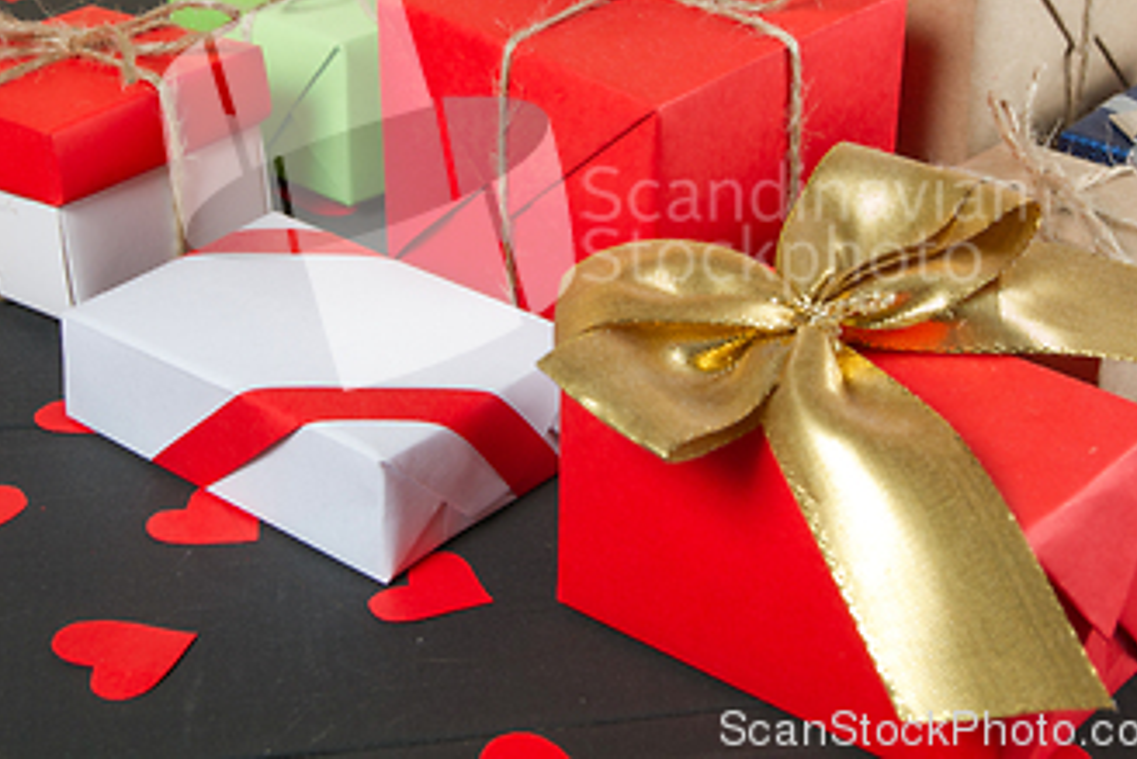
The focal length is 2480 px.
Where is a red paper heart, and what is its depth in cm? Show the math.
Position in the image: (123, 653)
Edge pixels: (53, 649), (181, 656)
Span in pixels = sqrt((181 - 53)^2 + (656 - 649)^2) = 128 px
Real span: about 2.7 cm
Depth = focal length * real span / span in pixels = 2480 * 2.7 / 128 = 52.3 cm
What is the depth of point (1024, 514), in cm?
47.5
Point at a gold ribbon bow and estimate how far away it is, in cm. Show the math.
Position in the image: (861, 424)
Edge pixels: (632, 244), (1104, 687)
Span in pixels = sqrt((1104 - 632)^2 + (687 - 244)^2) = 647 px
Real span: about 13.3 cm
Depth = focal length * real span / span in pixels = 2480 * 13.3 / 647 = 51.0 cm
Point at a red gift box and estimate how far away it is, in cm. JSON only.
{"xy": [788, 604], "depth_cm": 49.0}
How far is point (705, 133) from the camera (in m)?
0.57
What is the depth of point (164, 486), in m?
0.57
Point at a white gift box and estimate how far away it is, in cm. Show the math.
Position in the image: (317, 351)
Edge pixels: (64, 317), (552, 448)
Span in pixels = sqrt((552 - 64)^2 + (448 - 317)^2) = 505 px
Real span: about 11.6 cm
Depth = focal length * real span / span in pixels = 2480 * 11.6 / 505 = 57.0 cm
